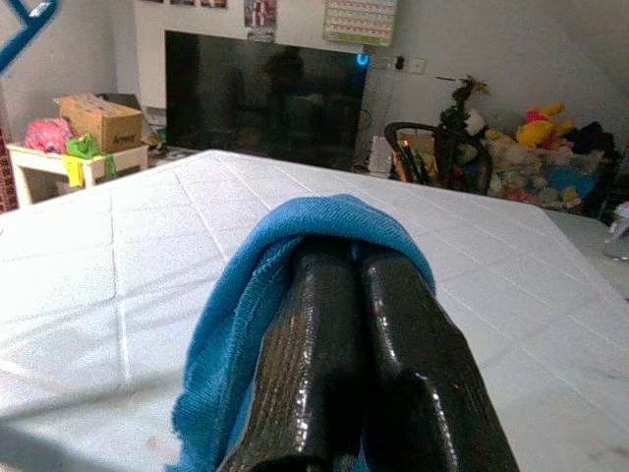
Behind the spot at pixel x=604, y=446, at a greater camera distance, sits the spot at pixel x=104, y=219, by 23.3 cm.
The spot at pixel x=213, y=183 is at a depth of 71.6 cm.
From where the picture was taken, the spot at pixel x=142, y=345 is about 30.9 cm away.
